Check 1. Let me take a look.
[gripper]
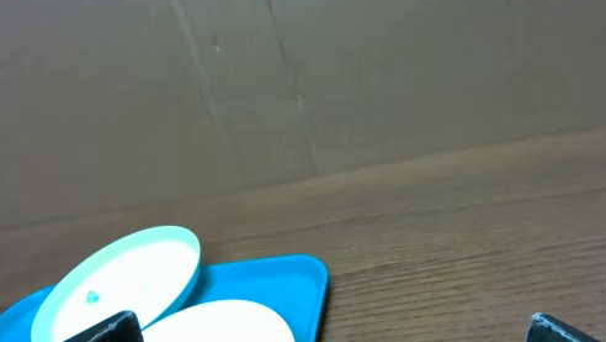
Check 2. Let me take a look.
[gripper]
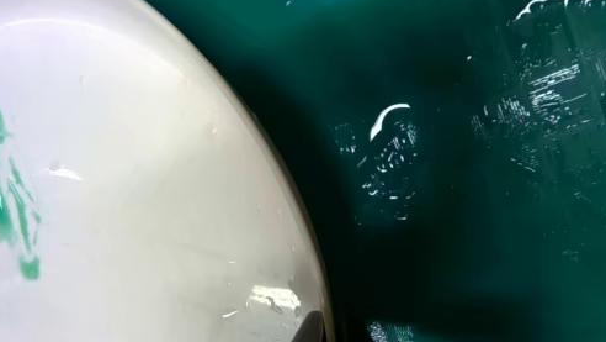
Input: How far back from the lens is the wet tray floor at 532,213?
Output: 8.4 centimeters
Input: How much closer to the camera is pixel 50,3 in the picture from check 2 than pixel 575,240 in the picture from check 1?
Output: 23.4 centimeters
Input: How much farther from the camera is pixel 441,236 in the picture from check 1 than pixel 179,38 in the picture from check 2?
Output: 31.2 centimeters
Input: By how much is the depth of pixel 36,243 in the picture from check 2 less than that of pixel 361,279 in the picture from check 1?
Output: 26.2 centimeters
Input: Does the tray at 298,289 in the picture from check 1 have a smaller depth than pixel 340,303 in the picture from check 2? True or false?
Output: False
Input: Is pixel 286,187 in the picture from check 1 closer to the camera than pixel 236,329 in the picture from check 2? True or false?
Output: False
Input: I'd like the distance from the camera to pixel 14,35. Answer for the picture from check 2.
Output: 11.9 centimeters
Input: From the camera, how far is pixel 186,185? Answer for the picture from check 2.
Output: 10.4 centimeters
